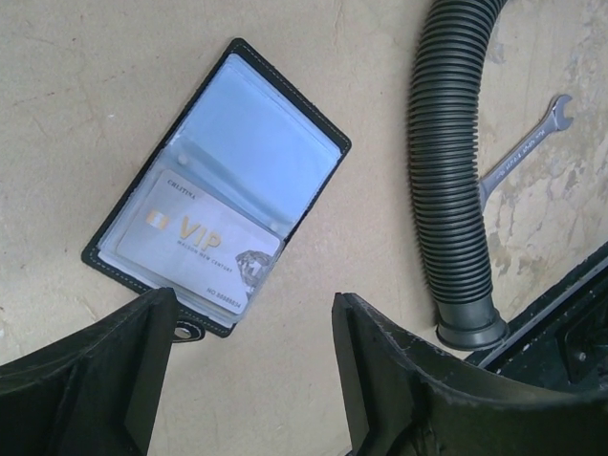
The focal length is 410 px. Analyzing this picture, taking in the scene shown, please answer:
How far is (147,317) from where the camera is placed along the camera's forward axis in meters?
0.114

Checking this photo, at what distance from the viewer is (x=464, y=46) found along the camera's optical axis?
286 millimetres

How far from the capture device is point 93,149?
216 mm

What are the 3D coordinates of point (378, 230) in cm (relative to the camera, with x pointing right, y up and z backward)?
(5.6, -0.2, -32.1)

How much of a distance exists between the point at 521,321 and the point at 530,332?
21 mm

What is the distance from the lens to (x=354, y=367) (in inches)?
4.60

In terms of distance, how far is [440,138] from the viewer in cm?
29.6

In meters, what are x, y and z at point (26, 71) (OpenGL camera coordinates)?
(-0.140, 0.079, -0.196)

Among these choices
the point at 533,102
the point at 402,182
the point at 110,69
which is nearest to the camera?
the point at 110,69

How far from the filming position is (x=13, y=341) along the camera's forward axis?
0.208 m

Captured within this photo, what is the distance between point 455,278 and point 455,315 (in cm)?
3.2

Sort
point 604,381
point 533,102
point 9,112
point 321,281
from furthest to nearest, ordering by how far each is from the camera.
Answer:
point 604,381 → point 533,102 → point 321,281 → point 9,112

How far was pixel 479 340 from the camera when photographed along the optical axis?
0.325 meters

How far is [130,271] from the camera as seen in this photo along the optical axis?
226mm

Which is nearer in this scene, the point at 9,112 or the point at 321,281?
the point at 9,112

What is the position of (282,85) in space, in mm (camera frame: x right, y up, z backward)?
(-14, 89, -257)

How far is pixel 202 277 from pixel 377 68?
0.632 ft

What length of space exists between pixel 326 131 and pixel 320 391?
19.3 cm

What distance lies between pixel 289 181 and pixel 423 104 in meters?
0.113

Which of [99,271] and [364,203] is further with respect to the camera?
[364,203]

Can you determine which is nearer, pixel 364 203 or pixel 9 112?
pixel 9 112

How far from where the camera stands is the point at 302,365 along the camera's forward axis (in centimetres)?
30.3

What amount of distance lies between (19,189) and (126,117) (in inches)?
2.65
